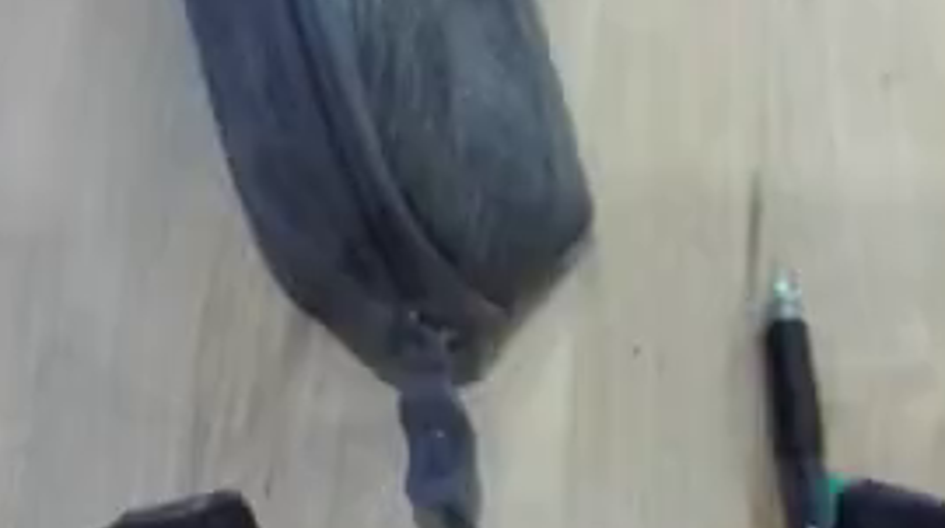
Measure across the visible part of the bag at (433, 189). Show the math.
True size ≈ 7.7 cm
Edge pixels: (258, 240), (575, 149)
Size in pixels = √((575 - 258)² + (240 - 149)²) = 330 px
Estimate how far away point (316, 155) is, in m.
0.256
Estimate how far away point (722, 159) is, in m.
0.334
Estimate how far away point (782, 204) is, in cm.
33.1
